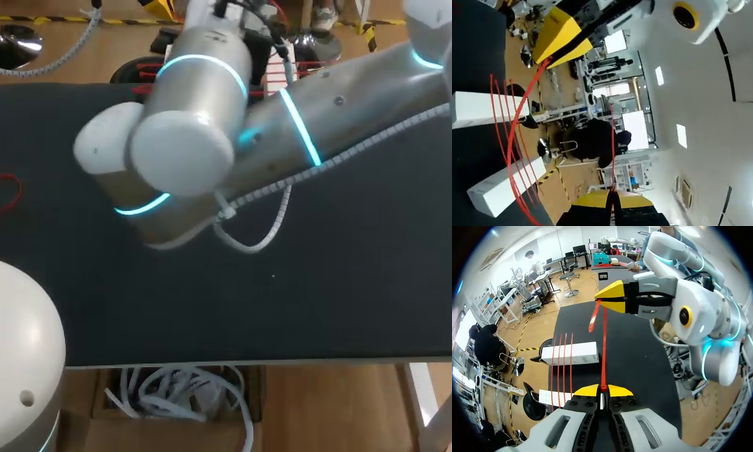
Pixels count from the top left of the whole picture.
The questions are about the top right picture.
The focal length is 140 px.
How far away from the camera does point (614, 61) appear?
12.699ft

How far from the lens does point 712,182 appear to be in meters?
1.864

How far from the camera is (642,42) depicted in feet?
15.726

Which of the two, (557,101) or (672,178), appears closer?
(557,101)

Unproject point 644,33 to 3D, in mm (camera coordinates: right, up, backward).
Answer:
(1331, 2665, -4111)

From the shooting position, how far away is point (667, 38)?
9.875 ft

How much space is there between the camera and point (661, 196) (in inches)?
172.12

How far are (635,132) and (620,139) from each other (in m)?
0.496

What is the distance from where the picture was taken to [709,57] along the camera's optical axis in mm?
1634

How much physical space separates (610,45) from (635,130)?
4.792 ft

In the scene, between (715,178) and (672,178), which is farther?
(672,178)

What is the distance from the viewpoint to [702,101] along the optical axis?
214.5cm

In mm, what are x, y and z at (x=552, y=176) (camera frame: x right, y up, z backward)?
(-755, -906, -1895)

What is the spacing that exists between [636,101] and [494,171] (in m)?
5.393

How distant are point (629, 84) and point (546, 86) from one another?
3784mm

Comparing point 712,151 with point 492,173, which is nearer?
point 492,173

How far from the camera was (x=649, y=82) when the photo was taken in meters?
5.184
